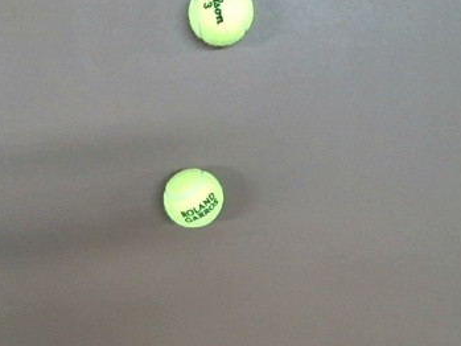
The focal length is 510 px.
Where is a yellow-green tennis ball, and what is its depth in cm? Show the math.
Pixel: (221, 12)
Edges: (188, 11), (252, 11)
Apparent size = 252 - 188 = 64 px
True size ≈ 6.8 cm
Depth = focal length × true size / apparent size = 510 × 6.8 / 64 = 54.2 cm
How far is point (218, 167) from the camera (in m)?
0.617
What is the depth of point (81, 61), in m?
0.593
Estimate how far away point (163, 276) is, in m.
0.653
